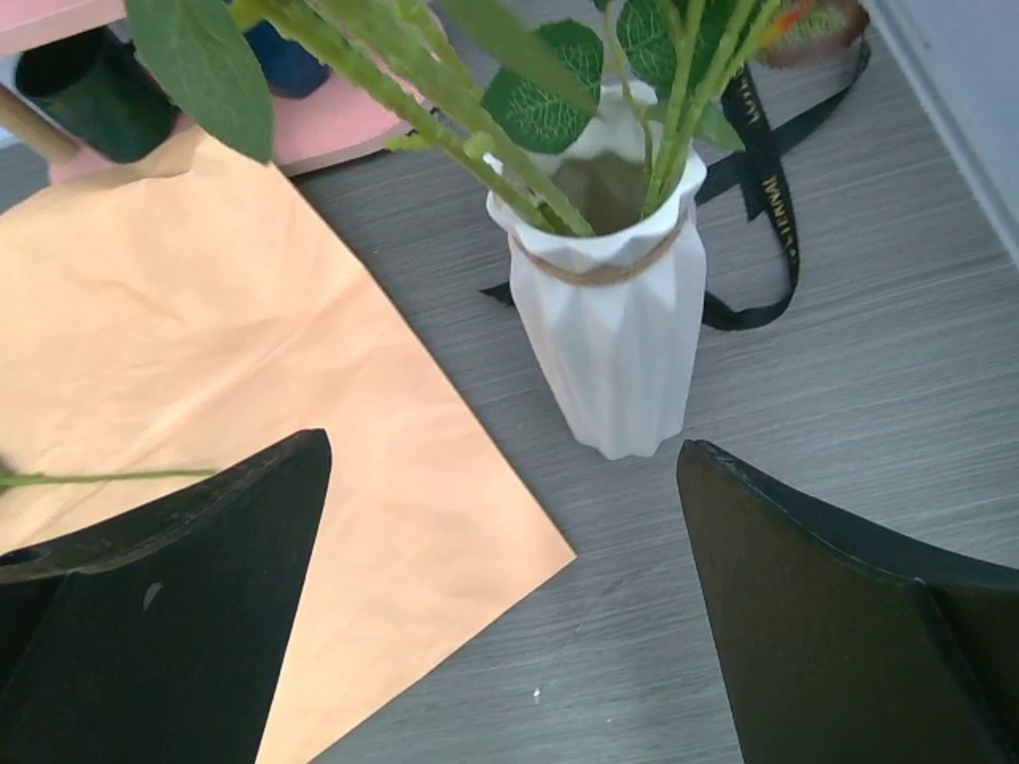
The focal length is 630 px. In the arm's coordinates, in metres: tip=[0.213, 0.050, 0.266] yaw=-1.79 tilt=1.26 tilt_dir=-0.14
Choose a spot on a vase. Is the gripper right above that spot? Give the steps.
Vase: at (610, 303)
Where the gripper would land: (608, 562)
Gap right in the image ≈ 0.025 m
Gap up in the image ≈ 0.066 m
Image right, in the arm's axes = (cos(yaw), sin(yaw)) = (cos(-1.79), sin(-1.79)) = (-0.217, -0.976)
Image up, in the arm's axes = (-sin(yaw), cos(yaw)) = (0.976, -0.217)
Move = gap right * image right + gap up * image up = 0.025 * (-0.217, -0.976) + 0.066 * (0.976, -0.217) = (0.059, -0.039) m
Target = tip + move = (0.213, 0.050) + (0.059, -0.039) = (0.272, 0.011) m
Length of the move = sqrt(0.059^2 + (-0.039)^2) = 0.071 m
Lined up (within 0.02 m)? 0.071 >= 0.02, so no
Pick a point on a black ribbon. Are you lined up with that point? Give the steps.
Black ribbon: at (755, 171)
Where the gripper would land: (608, 562)
Gap right in the image ≈ 0.121 m
Gap up in the image ≈ 0.273 m
Image right, in the arm's axes = (cos(yaw), sin(yaw)) = (cos(-1.79), sin(-1.79)) = (-0.217, -0.976)
Image up, in the arm's axes = (-sin(yaw), cos(yaw)) = (0.976, -0.217)
Move = gap right * image right + gap up * image up = 0.121 * (-0.217, -0.976) + 0.273 * (0.976, -0.217) = (0.240, -0.177) m
Target = tip + move = (0.213, 0.050) + (0.240, -0.177) = (0.453, -0.127) m
Length of the move = sqrt(0.240^2 + (-0.177)^2) = 0.298 m
Lined up (within 0.02 m)? 0.298 >= 0.02, so no
